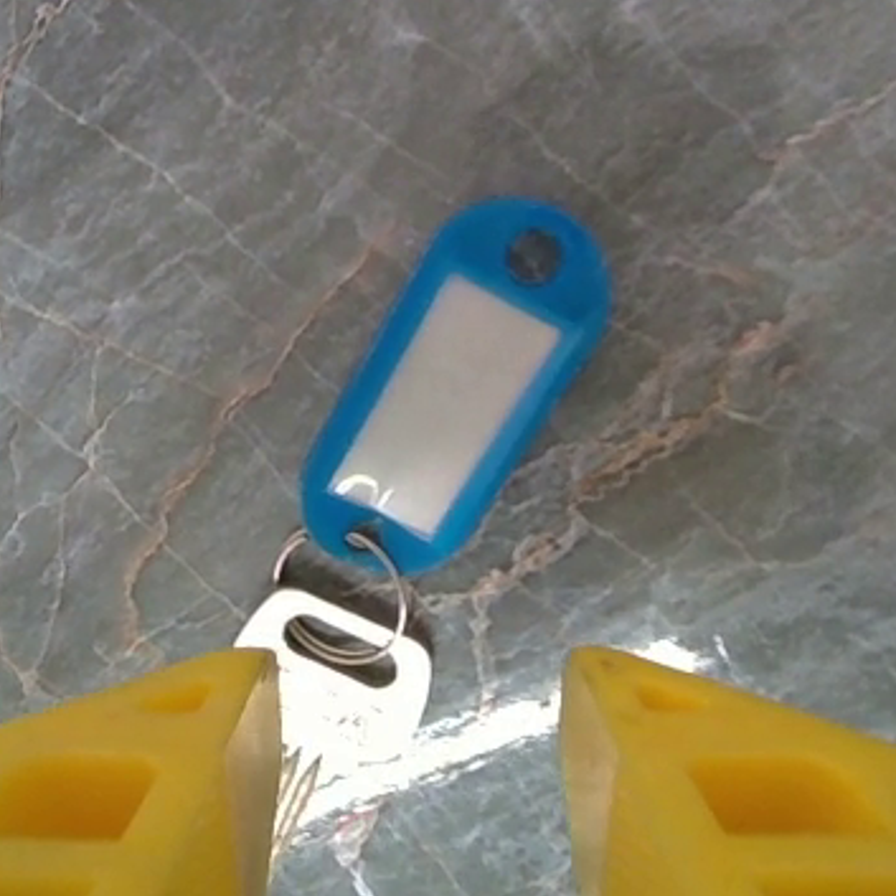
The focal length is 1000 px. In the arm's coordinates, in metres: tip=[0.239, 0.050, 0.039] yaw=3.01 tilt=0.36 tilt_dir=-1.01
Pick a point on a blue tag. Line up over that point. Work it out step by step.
Blue tag: pixel (455, 374)
Spot straight below the gripper: (476, 572)
Offset right in the image ≈ -0.001 m
Offset up in the image ≈ 0.025 m
Image right, in the arm's axes = (cos(yaw), sin(yaw)) = (cos(3.01), sin(3.01)) = (-0.991, 0.131)
Image up, in the arm's axes = (-sin(yaw), cos(yaw)) = (-0.131, -0.991)
Move = offset right · image right + offset up · image up = -0.001 · (-0.991, 0.131) + 0.025 · (-0.131, -0.991) = (-0.002, -0.025) m
New position = tip + move = (0.239, 0.050) + (-0.002, -0.025) = (0.237, 0.025) m
Length of the move = √((-0.002)² + (-0.025)²) = 0.025 m
Lined up before moving (within 0.02 m)? 0.025 ≥ 0.02, so no
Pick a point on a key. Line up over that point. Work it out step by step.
Key: pixel (333, 653)
Spot straight below the gripper: (476, 572)
Offset right in the image ≈ -0.018 m
Offset up in the image ≈ -0.011 m
Image right, in the arm's axes = (cos(yaw), sin(yaw)) = (cos(3.01), sin(3.01)) = (-0.991, 0.131)
Image up, in the arm's axes = (-sin(yaw), cos(yaw)) = (-0.131, -0.991)
Move = offset right · image right + offset up · image up = -0.018 · (-0.991, 0.131) + (-0.011) · (-0.131, -0.991) = (0.019, 0.009) m
New position = tip + move = (0.239, 0.050) + (0.019, 0.009) = (0.258, 0.059) m
Length of the move = √(0.019² + 0.009²) = 0.021 m
Lined up before moving (within 0.02 m)? 0.021 ≥ 0.02, so no
